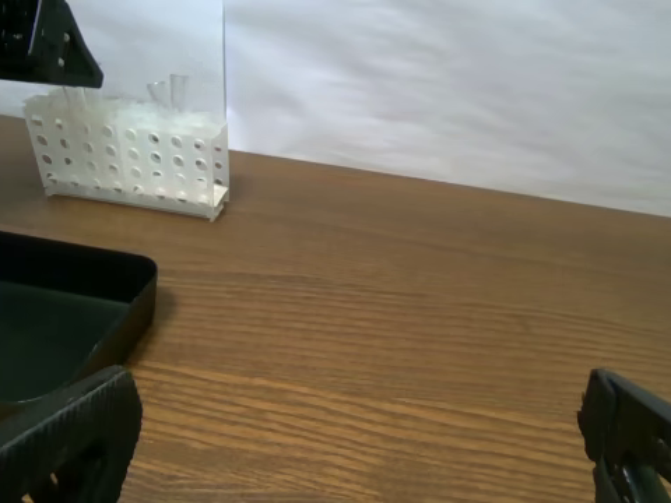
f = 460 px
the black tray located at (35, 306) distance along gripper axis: 19.9 cm
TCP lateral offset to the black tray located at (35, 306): left by 24.1 cm
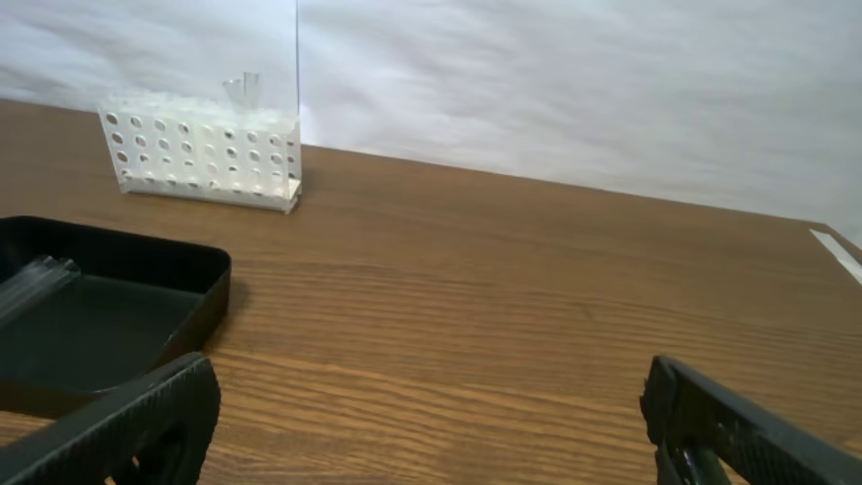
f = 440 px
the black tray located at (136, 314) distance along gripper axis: 18.2 cm
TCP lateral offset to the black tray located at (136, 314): left by 21.8 cm
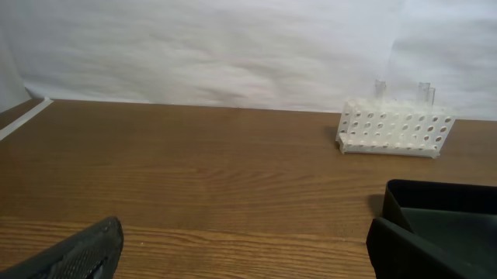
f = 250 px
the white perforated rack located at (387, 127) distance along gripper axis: 35.1 cm
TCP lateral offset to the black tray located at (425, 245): right by 5.4 cm
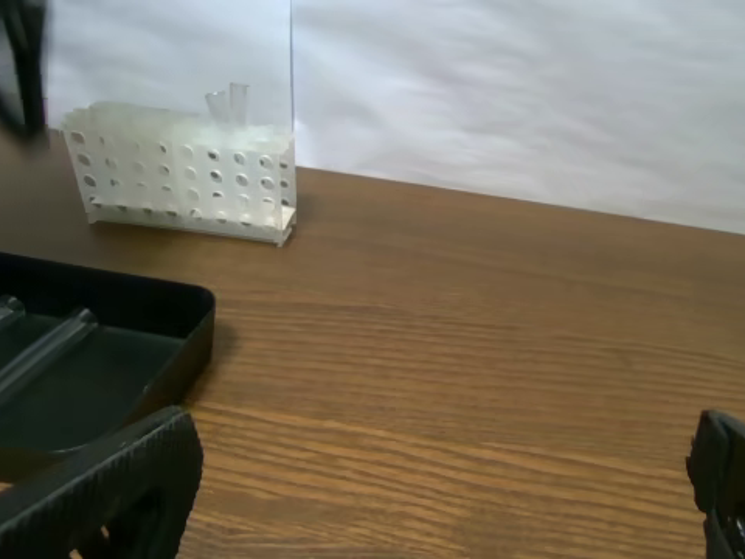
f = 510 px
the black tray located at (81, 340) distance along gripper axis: 19.8 cm
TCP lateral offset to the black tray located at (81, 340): left by 24.3 cm
